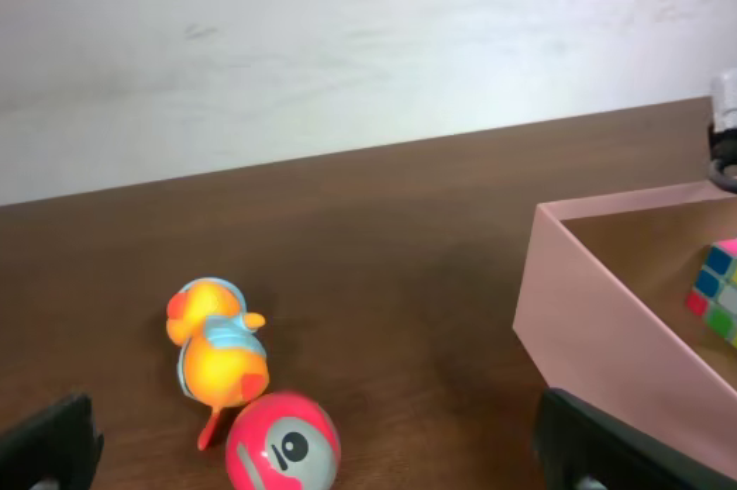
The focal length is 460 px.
1. How far left or right should I steer the arm to line up with the puzzle cube in centimeters? Tell me briefly.
About 26.0 cm right, I think.
2. Advance the TCP 13 cm along its approach direction: would it remain short of the puzzle cube? Write 1 for yes and 0 for no.
1
